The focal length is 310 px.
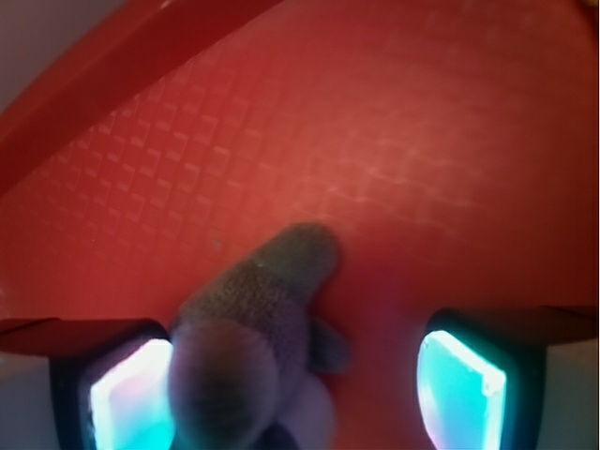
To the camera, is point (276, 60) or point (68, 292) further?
point (68, 292)

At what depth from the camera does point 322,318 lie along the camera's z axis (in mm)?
99

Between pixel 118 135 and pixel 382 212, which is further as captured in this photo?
pixel 118 135

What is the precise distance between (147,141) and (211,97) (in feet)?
0.10

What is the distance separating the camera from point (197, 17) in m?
0.10

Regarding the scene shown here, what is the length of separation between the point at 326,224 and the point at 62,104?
0.370 ft

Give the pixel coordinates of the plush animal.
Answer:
(254,348)

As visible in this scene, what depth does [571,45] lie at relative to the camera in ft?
0.25

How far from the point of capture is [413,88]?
0.09 m

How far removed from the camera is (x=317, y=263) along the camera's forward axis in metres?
0.09

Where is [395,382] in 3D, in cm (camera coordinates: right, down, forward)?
(3.4, 4.8, 9.4)

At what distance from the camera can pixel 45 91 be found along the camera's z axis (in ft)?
0.37

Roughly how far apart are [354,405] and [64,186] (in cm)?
14.2

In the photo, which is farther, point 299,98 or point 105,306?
point 105,306

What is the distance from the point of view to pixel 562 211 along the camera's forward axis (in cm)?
8.1

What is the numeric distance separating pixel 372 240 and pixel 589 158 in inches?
2.59

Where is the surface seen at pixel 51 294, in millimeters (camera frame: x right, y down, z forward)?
(-105, 29, 132)

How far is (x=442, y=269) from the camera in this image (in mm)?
90
